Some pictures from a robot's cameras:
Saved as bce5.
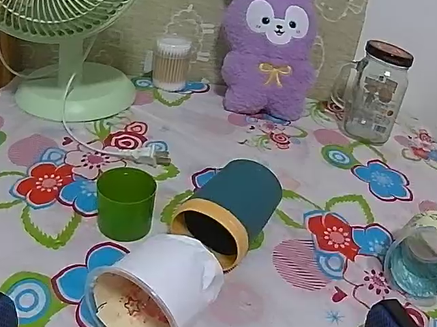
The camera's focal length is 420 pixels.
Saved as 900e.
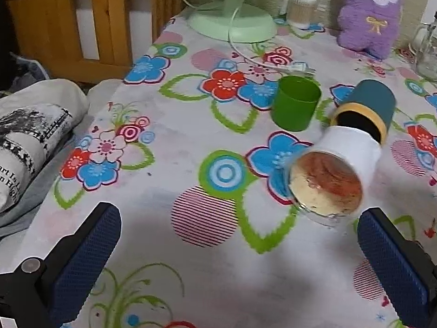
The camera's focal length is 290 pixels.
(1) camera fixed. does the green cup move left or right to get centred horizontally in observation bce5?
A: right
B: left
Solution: A: right
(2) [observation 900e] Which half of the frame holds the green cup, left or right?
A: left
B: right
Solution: B: right
